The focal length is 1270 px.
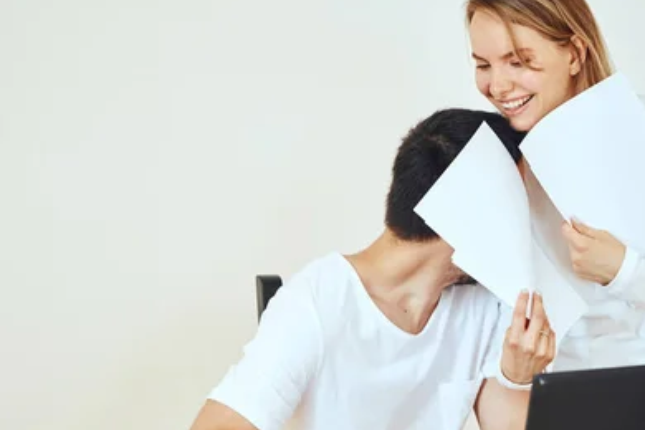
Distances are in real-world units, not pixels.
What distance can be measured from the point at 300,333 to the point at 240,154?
1.26 meters

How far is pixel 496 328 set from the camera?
212 cm

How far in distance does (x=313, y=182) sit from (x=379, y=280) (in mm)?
1171

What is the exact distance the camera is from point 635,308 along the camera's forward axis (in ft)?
6.67

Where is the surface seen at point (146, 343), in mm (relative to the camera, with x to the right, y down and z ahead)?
(-433, 315, 3124)

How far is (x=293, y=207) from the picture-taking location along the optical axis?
10.5 feet

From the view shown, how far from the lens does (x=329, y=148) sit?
10.5 feet

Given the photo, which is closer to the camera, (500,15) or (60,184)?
(500,15)

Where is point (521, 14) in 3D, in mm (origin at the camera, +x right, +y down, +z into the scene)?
(314, -316, 2025)

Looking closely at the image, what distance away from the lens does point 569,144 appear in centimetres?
194

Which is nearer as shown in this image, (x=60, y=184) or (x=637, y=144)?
(x=637, y=144)

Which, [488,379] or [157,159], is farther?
[157,159]

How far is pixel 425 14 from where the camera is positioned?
3255mm

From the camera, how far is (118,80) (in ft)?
10.1

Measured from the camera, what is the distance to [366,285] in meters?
2.04

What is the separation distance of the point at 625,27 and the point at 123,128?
1340 millimetres

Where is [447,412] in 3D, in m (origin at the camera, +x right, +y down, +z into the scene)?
(0.20, 0.32, 2.08)

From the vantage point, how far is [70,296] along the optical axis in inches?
121

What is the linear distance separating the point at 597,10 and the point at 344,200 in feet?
2.79

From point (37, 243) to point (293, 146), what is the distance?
67 centimetres

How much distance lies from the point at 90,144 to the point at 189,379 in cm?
63
